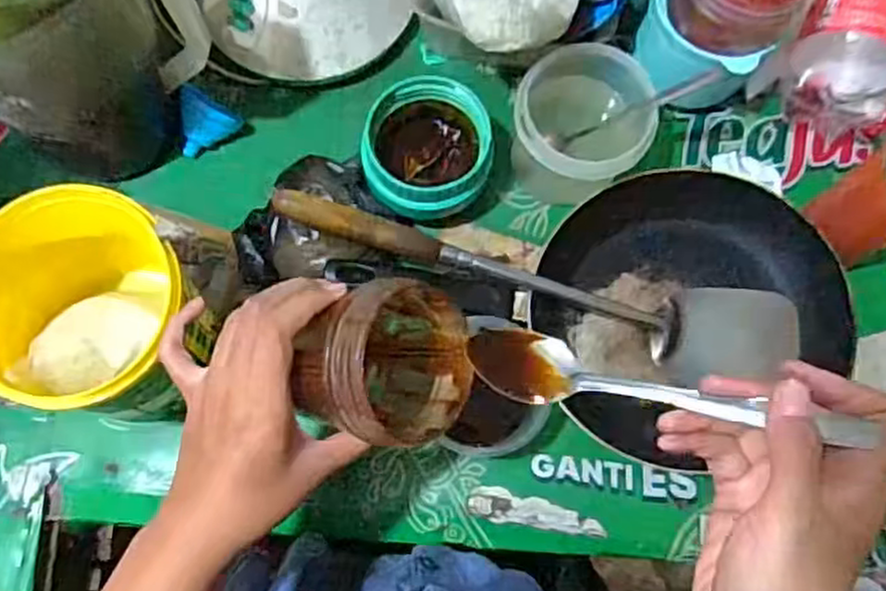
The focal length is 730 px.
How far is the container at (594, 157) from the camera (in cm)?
57.4
